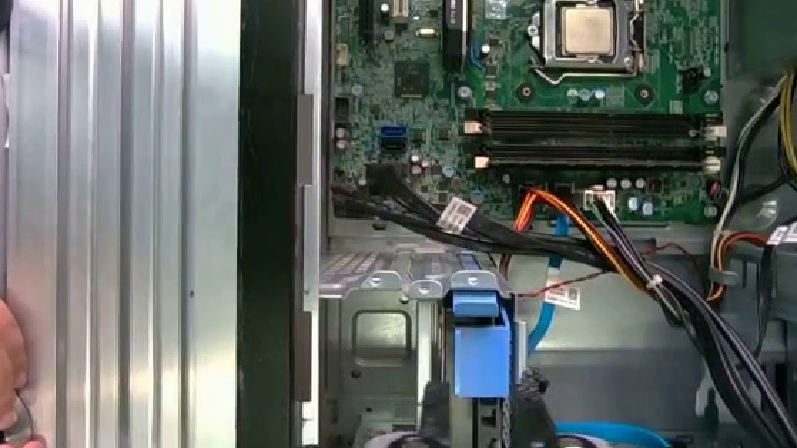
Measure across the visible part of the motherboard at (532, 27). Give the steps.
Physical span: about 24.2 cm
Endpoints: (335, 21), (720, 33)
Apparent span = sqrt((720 - 335)^2 + (33 - 21)^2) = 385 px
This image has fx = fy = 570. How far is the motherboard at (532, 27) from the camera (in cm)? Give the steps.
Depth = focal length * physical span / apparent span = 570 * 24.2 / 385 = 35.8 cm
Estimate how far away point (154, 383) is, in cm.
36.2
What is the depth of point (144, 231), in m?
0.362
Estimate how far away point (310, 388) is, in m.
0.197
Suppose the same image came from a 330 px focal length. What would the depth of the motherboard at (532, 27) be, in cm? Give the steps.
Depth = focal length * physical span / apparent span = 330 * 24.2 / 385 = 20.7 cm
